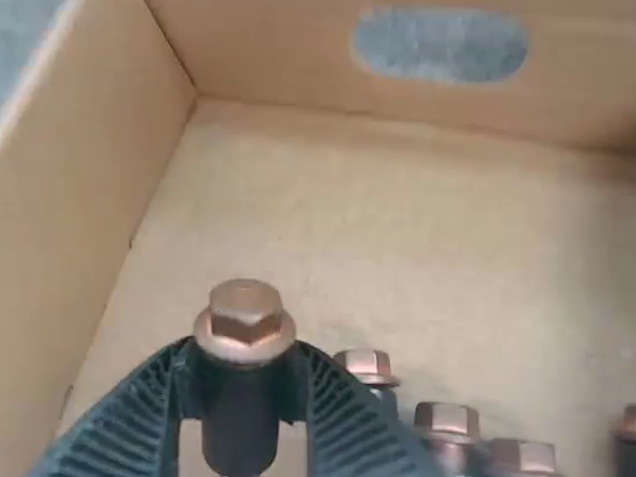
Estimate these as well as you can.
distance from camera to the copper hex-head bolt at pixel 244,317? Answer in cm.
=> 10.3 cm.
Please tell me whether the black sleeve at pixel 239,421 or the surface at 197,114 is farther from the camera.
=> The surface at 197,114.
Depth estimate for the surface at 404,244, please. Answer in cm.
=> 18.5 cm.
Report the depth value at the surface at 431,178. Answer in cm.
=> 19.3 cm.
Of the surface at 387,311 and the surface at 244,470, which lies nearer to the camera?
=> The surface at 244,470.
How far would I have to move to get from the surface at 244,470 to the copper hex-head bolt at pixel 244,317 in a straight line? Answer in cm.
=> 4.1 cm.
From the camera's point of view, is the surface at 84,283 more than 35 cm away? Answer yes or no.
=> No.
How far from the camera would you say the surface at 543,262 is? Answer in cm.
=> 17.5 cm.
